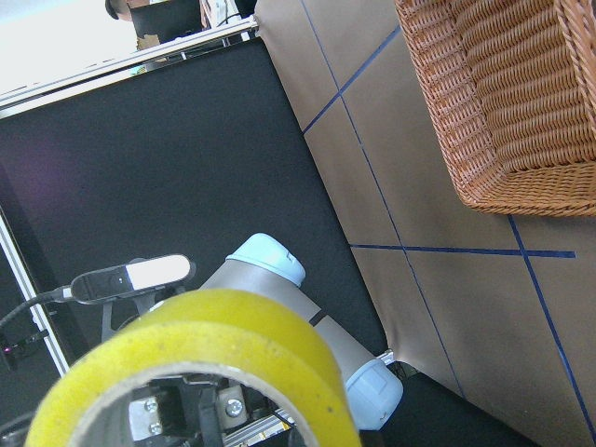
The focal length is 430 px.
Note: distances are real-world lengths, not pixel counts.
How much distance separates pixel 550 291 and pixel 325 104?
71.4 centimetres

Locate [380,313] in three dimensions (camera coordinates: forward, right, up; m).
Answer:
(1.417, 0.267, -0.300)

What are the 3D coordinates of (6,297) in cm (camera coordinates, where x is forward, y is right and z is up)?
(122.1, -83.1, -21.5)

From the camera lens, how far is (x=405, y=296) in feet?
3.756

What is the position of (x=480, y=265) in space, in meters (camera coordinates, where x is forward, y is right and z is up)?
(0.764, 0.321, -0.078)

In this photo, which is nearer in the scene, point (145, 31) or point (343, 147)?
point (343, 147)

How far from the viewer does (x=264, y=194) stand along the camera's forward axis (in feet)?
4.600

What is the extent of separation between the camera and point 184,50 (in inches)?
52.45

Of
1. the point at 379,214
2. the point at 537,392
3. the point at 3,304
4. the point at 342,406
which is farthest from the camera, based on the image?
the point at 3,304

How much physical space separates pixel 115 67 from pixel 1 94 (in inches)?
12.69

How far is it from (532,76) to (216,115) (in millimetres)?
1044

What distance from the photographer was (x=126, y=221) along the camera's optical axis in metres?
1.321

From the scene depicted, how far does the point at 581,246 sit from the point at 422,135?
12.73 inches

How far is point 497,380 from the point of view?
0.869m

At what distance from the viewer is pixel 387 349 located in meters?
1.468

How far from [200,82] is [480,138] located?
39.72 inches

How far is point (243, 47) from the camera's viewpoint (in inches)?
54.80

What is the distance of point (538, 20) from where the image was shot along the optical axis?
1.508 ft

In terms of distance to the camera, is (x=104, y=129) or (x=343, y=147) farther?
(x=104, y=129)

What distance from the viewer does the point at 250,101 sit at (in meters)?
1.396

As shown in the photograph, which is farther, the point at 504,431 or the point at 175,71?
the point at 175,71

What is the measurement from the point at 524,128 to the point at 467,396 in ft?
2.450

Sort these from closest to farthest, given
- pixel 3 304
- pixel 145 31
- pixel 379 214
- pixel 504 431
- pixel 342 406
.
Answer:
1. pixel 342 406
2. pixel 504 431
3. pixel 379 214
4. pixel 3 304
5. pixel 145 31
